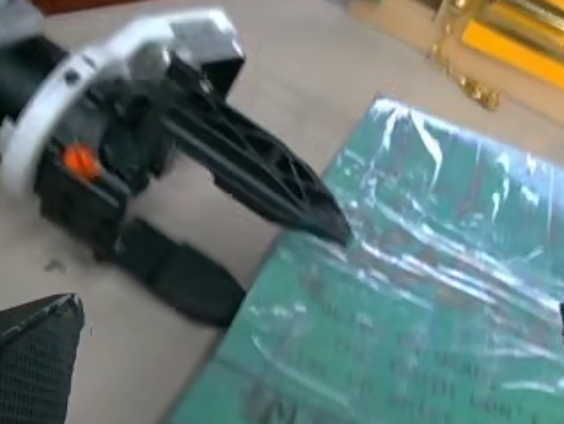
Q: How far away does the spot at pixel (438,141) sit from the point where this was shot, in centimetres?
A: 36.0
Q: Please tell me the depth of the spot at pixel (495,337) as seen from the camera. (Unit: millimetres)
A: 264
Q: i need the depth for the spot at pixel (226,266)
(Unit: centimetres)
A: 32.1
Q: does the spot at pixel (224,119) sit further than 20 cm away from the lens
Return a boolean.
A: true
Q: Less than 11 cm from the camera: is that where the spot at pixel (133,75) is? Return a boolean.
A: false
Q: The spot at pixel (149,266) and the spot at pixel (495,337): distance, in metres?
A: 0.139
